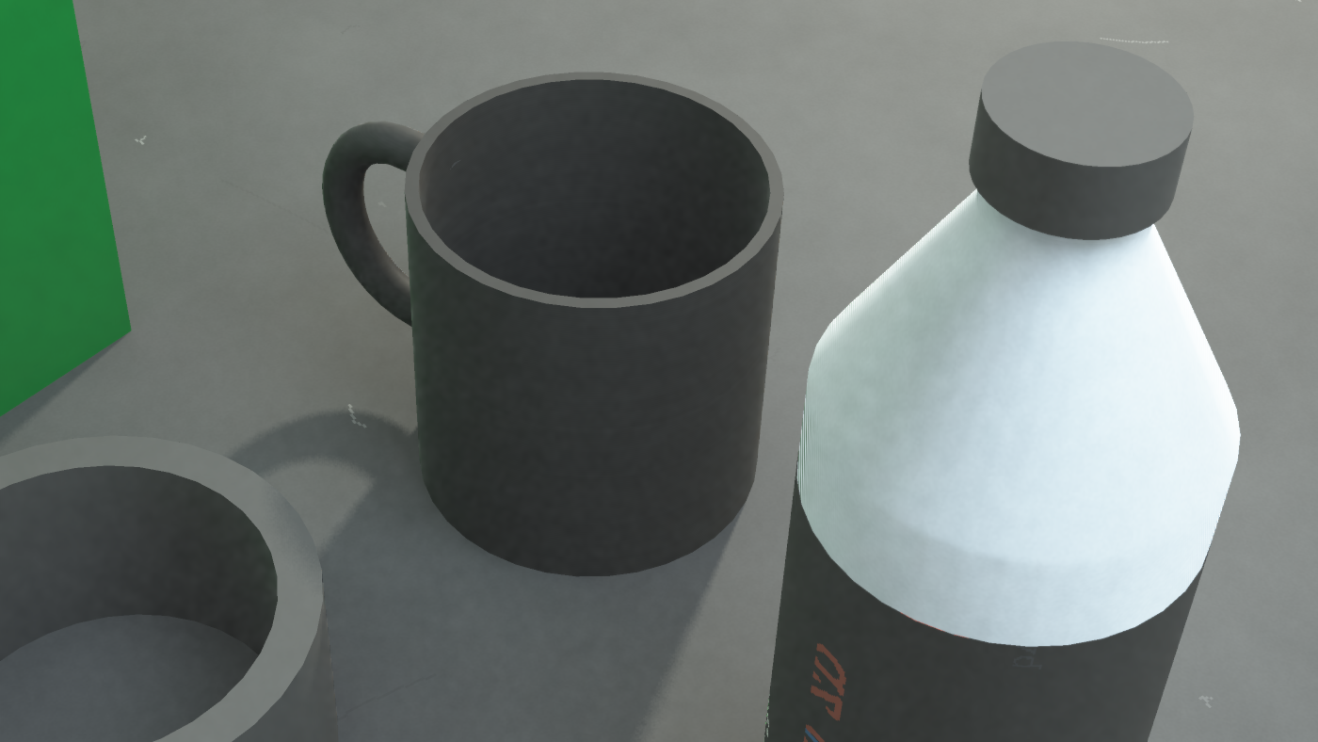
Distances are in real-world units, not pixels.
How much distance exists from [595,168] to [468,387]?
0.075 meters

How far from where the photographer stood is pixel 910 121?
0.623m

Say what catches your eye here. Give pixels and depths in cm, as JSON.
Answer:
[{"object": "mug", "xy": [570, 380], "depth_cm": 44.7}]

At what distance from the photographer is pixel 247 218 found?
0.579 meters

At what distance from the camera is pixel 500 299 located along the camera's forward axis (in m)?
0.437

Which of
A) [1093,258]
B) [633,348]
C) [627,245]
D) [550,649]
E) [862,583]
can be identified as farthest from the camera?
[627,245]

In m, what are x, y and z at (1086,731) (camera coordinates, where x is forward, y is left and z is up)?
(0.348, -0.070, -0.059)

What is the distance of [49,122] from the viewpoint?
48.7 cm

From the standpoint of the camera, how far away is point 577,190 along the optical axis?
51.3 cm

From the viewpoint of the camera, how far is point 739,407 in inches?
18.76

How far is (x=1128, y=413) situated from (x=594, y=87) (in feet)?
0.693

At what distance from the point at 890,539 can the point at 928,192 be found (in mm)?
287

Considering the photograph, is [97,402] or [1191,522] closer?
[1191,522]

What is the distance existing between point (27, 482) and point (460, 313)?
0.096 metres

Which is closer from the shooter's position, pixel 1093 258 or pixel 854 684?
pixel 1093 258

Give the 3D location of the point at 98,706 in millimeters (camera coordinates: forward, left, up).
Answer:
(457, 121, -72)

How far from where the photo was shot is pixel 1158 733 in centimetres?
46.3

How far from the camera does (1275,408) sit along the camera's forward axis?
54.0cm
